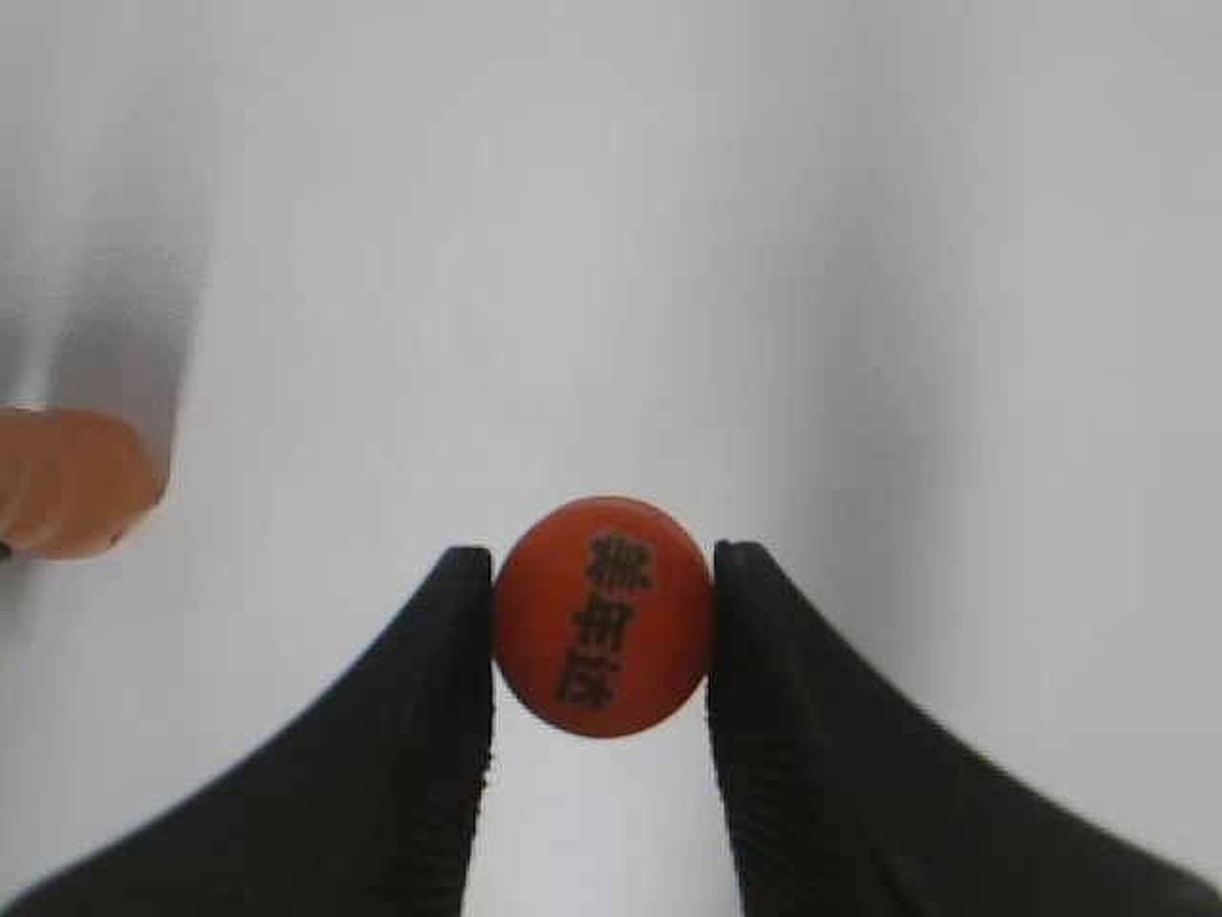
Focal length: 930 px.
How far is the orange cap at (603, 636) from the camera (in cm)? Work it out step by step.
Real size ≈ 2.9 cm
Edges: (603, 497), (603, 736)
Size in the image = 736 - 497 = 239 px
Distance = focal length × real size / size in the image = 930 × 2.9 / 239 = 11.3 cm
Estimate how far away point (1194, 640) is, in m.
0.36
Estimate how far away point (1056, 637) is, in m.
0.36
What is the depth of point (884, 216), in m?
0.39
